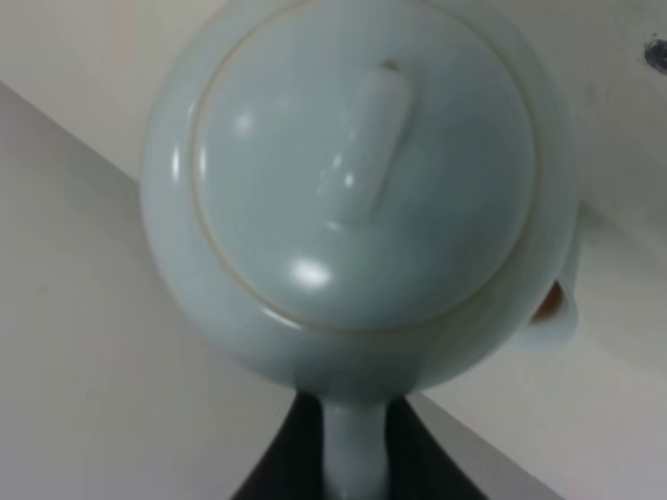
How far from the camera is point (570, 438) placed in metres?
0.326

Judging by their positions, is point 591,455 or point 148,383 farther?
point 148,383

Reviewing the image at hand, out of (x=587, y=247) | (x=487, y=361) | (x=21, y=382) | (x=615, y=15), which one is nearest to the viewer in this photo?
(x=615, y=15)

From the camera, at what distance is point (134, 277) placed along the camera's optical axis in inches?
16.97

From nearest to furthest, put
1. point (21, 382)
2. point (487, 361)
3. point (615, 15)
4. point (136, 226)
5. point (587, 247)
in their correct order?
point (615, 15) → point (587, 247) → point (487, 361) → point (21, 382) → point (136, 226)

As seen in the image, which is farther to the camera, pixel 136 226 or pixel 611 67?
pixel 136 226

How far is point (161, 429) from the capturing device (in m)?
0.393

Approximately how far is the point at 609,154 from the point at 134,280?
1.053ft

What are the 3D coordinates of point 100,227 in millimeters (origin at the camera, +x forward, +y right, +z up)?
(441, -160, 14)

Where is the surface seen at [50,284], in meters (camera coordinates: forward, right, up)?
(0.419, -0.184, -0.024)

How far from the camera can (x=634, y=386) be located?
279 millimetres

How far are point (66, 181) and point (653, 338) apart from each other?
1.249 ft

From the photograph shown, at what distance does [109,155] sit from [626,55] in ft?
1.117

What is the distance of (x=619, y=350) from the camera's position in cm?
26.8

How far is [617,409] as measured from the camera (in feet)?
0.975

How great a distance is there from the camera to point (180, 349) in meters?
0.416

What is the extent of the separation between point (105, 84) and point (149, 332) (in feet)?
0.518

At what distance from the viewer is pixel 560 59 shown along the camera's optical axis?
19.0 cm

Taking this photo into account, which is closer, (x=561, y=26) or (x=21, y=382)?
(x=561, y=26)

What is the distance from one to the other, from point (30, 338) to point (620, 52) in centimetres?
36.8

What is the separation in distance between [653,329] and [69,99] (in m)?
0.353

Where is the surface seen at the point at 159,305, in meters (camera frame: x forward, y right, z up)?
(0.426, -0.115, -0.039)

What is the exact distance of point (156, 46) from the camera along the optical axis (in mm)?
314
